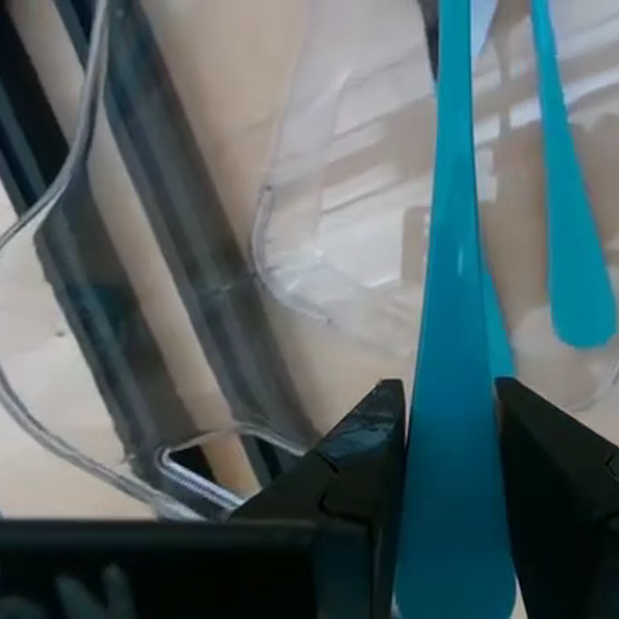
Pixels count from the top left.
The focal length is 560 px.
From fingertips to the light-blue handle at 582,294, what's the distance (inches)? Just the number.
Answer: 4.0
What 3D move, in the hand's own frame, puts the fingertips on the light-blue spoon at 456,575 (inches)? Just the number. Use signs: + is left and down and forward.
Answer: (+0.0, +0.5, -1.1)
